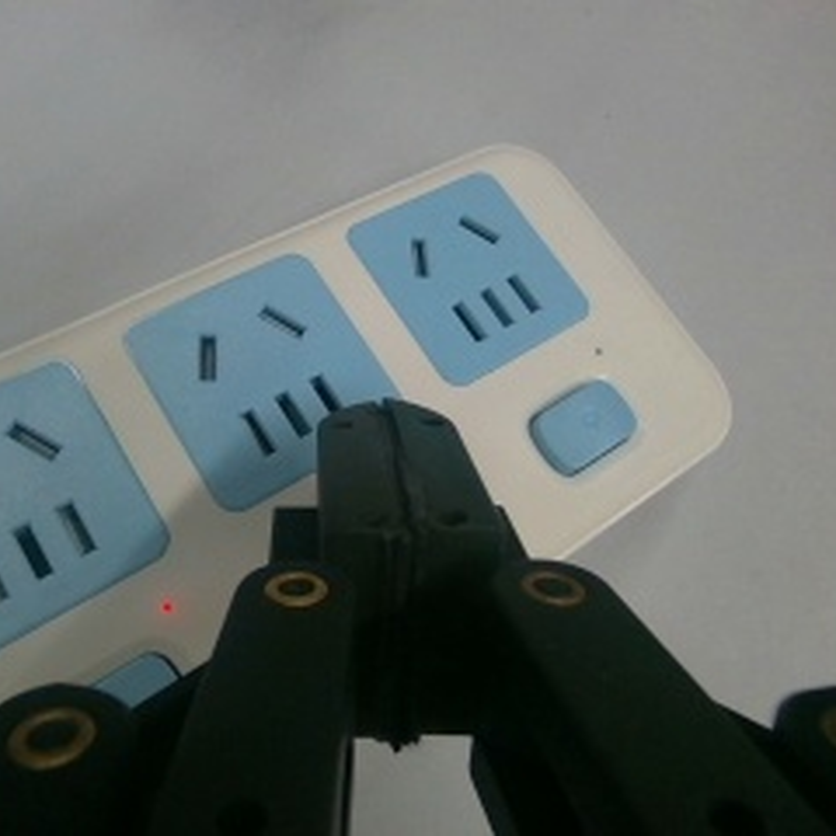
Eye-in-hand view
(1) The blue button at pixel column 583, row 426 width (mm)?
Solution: approx. 13 mm
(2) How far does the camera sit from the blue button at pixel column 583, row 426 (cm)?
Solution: approx. 12.6 cm
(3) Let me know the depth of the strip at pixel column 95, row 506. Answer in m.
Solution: approx. 0.107 m
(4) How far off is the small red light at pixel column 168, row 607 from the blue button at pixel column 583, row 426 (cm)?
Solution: approx. 7.3 cm
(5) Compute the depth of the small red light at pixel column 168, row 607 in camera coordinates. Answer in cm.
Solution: approx. 10.4 cm
